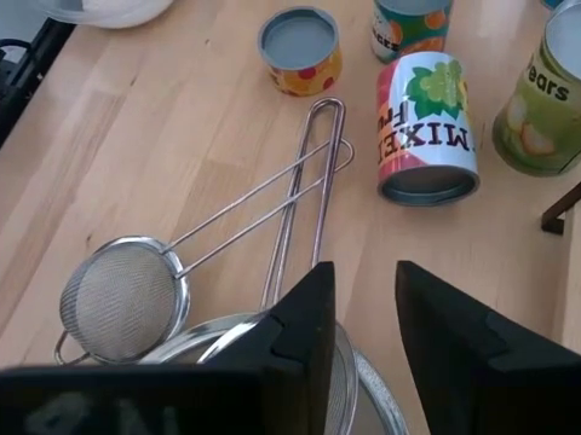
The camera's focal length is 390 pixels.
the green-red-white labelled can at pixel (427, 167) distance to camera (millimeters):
229
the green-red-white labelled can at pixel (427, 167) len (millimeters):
101
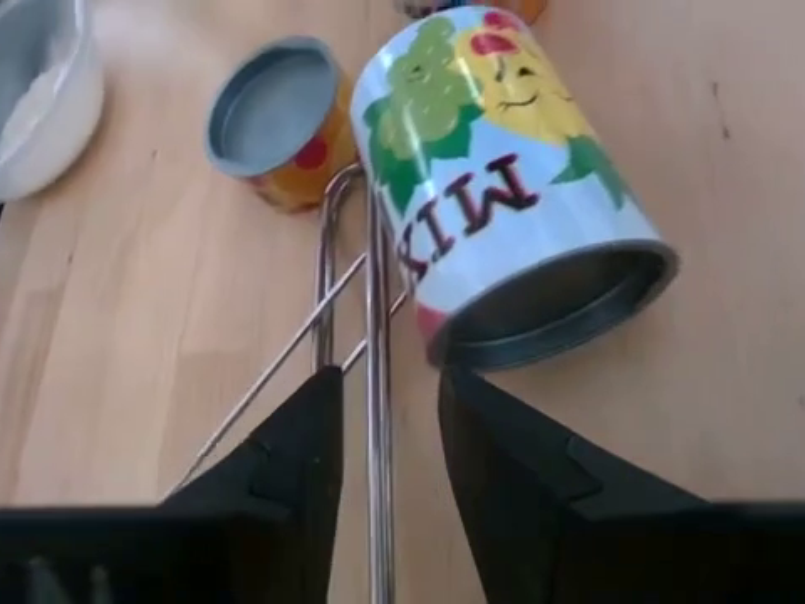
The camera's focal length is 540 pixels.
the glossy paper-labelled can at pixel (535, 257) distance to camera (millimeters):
114
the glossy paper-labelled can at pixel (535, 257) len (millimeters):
102
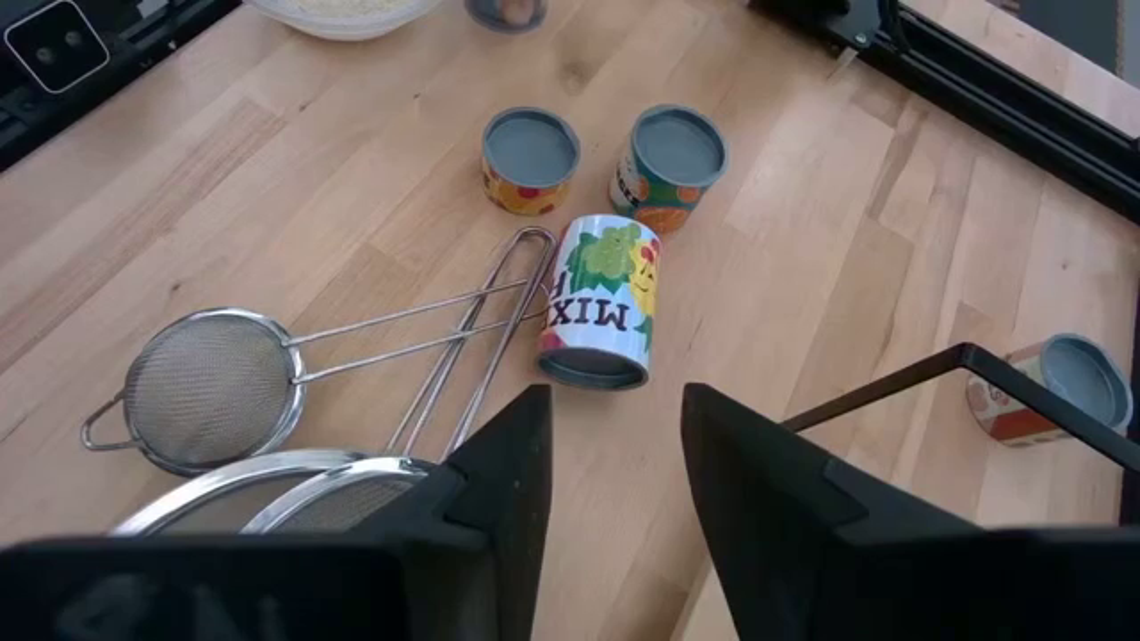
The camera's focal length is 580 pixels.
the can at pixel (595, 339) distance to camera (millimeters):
297
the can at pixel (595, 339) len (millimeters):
101
